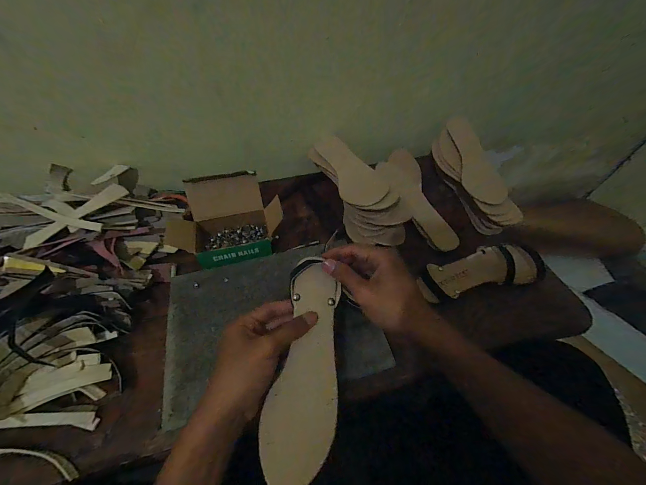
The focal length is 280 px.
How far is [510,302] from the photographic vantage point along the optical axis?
0.434 metres

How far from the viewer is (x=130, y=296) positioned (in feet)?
1.423

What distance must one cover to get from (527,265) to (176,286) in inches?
21.79

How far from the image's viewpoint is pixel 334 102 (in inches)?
23.99

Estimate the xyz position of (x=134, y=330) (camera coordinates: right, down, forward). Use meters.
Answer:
(-0.272, 0.127, 0.404)

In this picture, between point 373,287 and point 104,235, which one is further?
point 104,235

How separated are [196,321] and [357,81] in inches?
22.22

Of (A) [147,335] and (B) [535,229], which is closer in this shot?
(A) [147,335]

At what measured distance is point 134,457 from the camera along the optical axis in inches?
12.84

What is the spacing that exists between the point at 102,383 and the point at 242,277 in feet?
0.700

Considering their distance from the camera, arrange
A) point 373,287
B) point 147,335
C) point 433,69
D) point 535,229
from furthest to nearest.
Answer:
1. point 535,229
2. point 433,69
3. point 147,335
4. point 373,287

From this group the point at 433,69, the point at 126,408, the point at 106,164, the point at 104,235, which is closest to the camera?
the point at 126,408

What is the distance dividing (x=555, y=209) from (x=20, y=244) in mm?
1431

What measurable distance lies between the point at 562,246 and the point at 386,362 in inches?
41.23

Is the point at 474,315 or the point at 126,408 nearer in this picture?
the point at 126,408

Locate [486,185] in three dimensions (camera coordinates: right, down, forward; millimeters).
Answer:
(302, -104, 516)

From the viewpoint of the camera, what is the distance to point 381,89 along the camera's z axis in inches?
24.28

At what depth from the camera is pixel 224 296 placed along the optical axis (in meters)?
0.429

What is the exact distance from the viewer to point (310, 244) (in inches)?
19.83

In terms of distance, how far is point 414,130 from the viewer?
24.40 inches

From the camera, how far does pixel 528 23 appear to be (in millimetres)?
459

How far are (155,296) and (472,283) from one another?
51.1 centimetres

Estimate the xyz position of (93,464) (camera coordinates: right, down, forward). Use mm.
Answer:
(-265, 255, 323)
